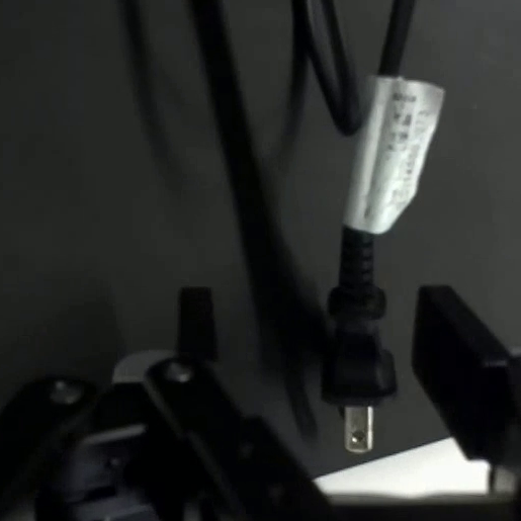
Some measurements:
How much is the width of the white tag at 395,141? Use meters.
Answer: 0.015 m
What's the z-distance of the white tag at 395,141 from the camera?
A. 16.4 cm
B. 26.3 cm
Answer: A. 16.4 cm
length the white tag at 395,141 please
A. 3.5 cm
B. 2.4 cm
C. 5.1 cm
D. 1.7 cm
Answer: A. 3.5 cm
